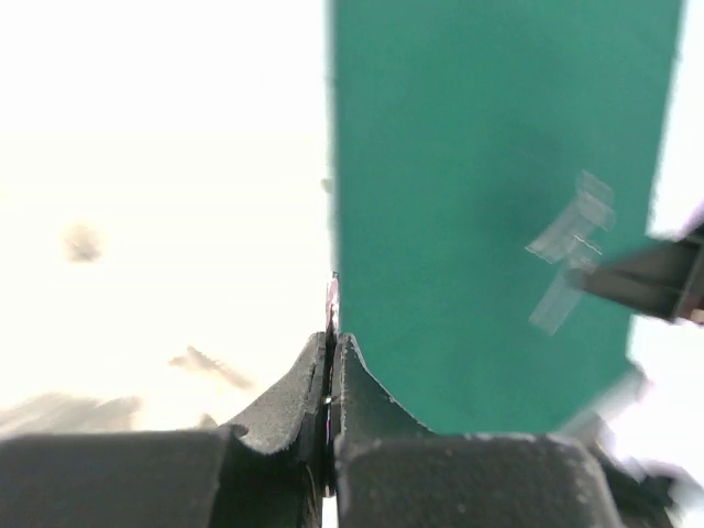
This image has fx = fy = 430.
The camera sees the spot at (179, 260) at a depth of 226 mm.
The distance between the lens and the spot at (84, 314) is 202 mm.
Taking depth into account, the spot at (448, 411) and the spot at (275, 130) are 292 mm apart.
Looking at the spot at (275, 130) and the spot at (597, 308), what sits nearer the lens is the spot at (275, 130).
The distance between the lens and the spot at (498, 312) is 412 mm.
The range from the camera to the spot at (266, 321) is 265 mm.
